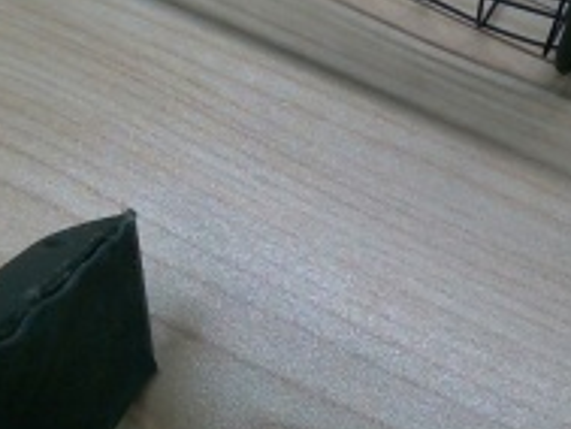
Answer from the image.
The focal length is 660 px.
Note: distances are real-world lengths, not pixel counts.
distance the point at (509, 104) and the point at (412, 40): 2.3 centimeters
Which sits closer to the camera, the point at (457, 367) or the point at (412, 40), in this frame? The point at (457, 367)
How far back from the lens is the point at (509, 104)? 11.6 centimeters
